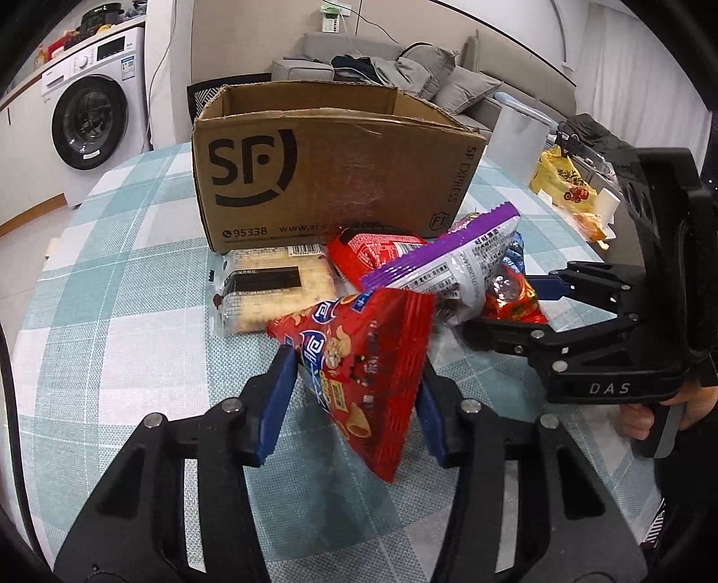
1. Depth of the tablecloth at pixel (134, 314) from the viewer in inches?
6.4 inches
2. What's the distance from my viewpoint to the red chip bag at pixel (359, 368) in inches?
4.0 inches
3. How far back from the lens is the point at (299, 458) in inches?
4.8 inches
4. Which is at a greater distance from the camera, the point at (489, 321) or the point at (530, 120)?
the point at (530, 120)
5. Camera-to-point at (286, 244) range in inches?
8.8 inches
